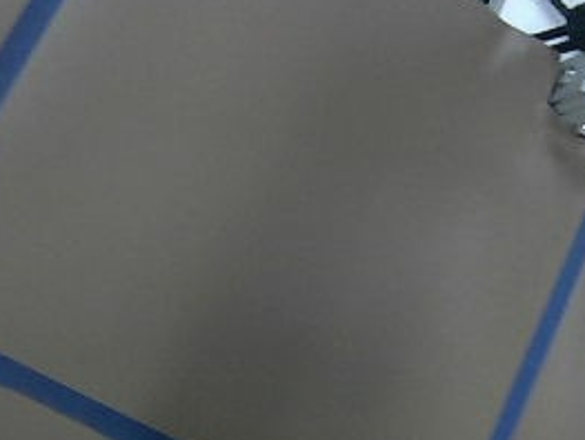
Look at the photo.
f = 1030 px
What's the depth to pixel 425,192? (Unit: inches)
Looks like 17.0 inches.

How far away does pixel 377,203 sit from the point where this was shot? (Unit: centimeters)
About 42.1 centimeters.

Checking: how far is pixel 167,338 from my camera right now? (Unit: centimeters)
The depth is 37.3 centimeters.

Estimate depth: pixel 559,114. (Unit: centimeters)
Roughly 46.8 centimeters.

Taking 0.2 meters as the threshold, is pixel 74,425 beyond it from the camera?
Yes.

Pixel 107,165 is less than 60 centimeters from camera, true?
Yes.

